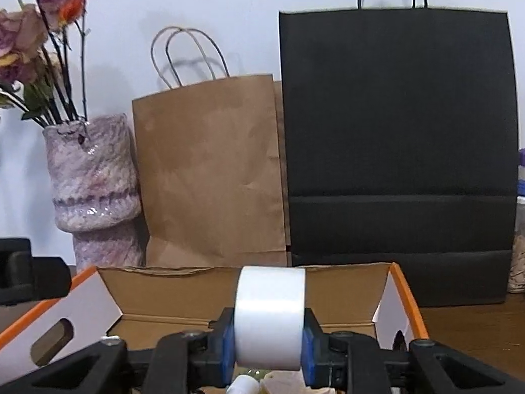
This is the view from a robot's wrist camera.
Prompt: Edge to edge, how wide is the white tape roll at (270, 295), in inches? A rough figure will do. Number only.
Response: 1

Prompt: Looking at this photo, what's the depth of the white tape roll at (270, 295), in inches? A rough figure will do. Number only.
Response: 5

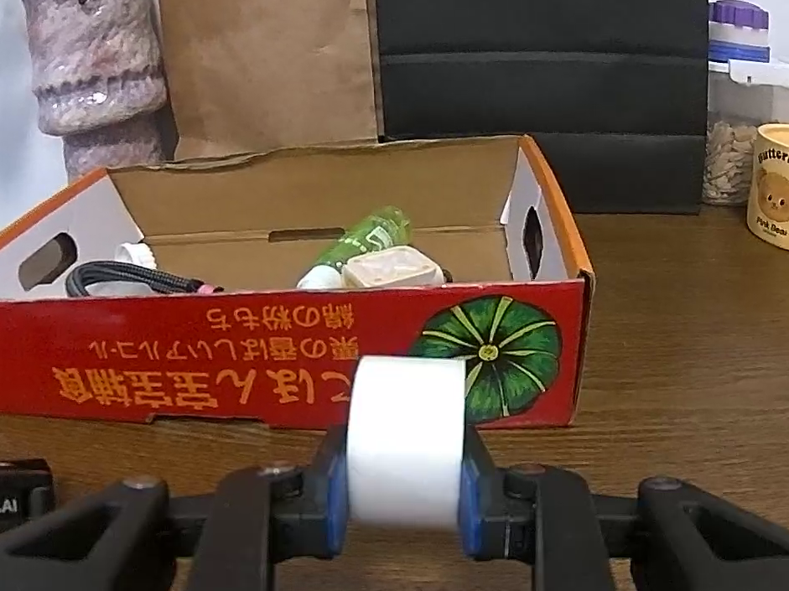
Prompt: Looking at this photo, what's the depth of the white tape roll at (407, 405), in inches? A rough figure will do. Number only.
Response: 5

